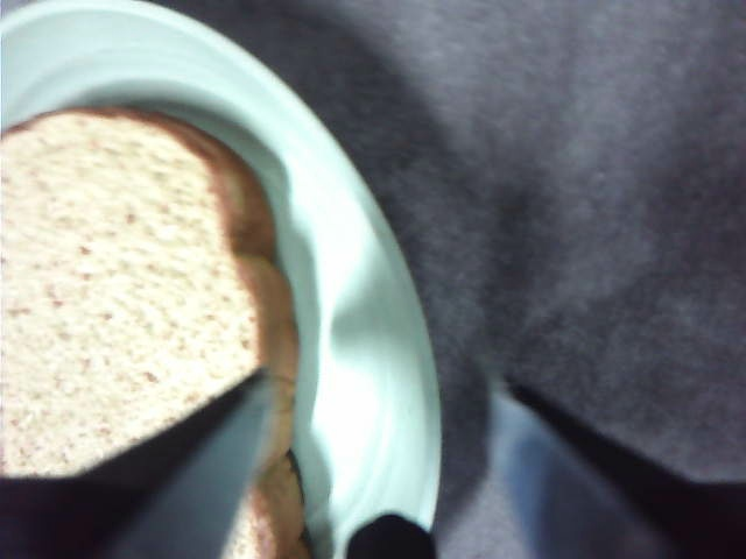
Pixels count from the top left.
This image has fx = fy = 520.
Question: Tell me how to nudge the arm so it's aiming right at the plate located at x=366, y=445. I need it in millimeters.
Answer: left 4, down 25

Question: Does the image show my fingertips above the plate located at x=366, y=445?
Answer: yes

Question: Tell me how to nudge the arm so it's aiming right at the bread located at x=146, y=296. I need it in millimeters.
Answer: left 62, up 18

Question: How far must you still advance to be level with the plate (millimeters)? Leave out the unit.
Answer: 5

